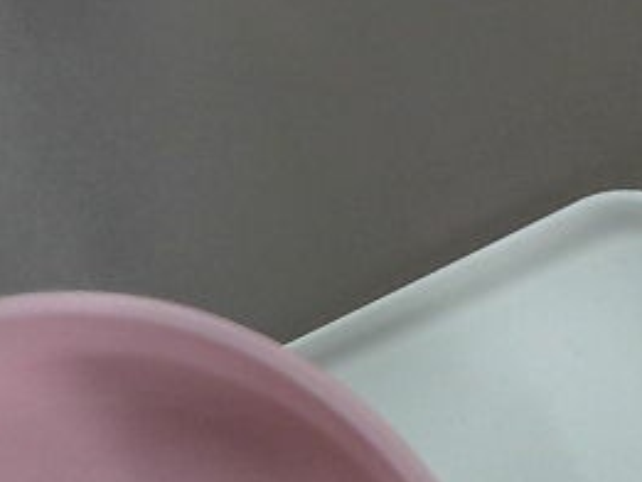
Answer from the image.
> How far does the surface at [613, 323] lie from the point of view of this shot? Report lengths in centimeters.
32.6cm
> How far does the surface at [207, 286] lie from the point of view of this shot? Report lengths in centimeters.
41.4cm
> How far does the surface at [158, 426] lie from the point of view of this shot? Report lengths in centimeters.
22.1cm
